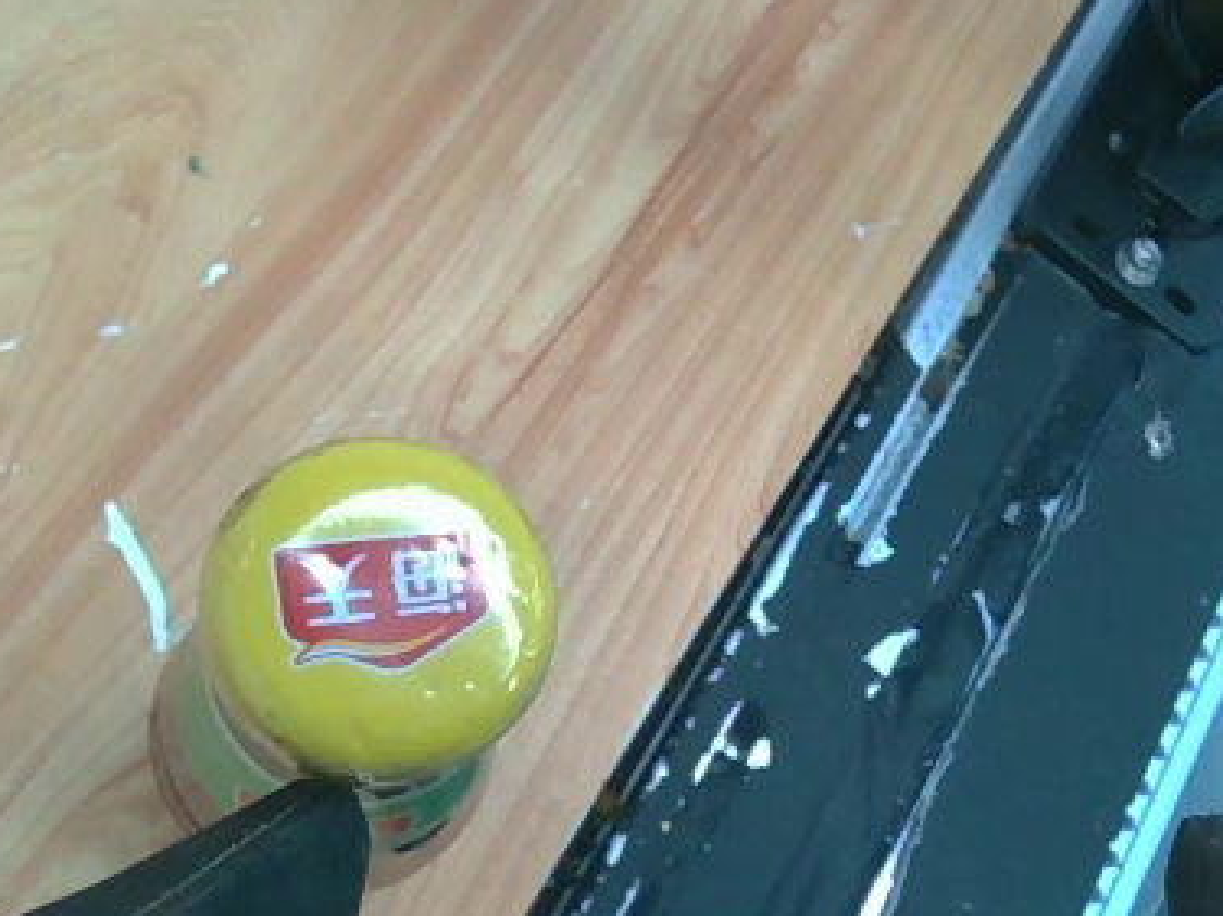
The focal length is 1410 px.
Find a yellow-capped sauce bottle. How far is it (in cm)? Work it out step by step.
Pixel: (360, 656)
Opposite edges: (203, 593), (516, 713)
Apparent size = √((516 - 203)² + (713 - 593)²) = 335 px
True size ≈ 3.0 cm
Distance = focal length · true size / apparent size = 1410 · 3.0 / 335 = 12.6 cm
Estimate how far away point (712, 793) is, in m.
0.338
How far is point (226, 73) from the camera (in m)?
0.325
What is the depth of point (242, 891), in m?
0.118
